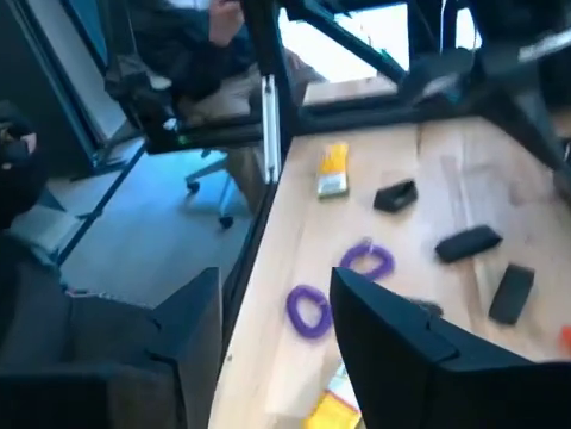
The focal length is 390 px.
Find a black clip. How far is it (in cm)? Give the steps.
Location: (396, 197)
Edge pixels: (374, 205), (417, 190)
Size in pixels = √((417 - 374)² + (205 - 190)²) = 46 px
Physical size ≈ 5.1 cm
Distance = focal length × physical size / size in pixels = 390 × 5.1 / 46 = 43.2 cm
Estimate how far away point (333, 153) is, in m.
0.538
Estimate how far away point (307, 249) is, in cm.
44.4
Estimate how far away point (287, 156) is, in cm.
59.5
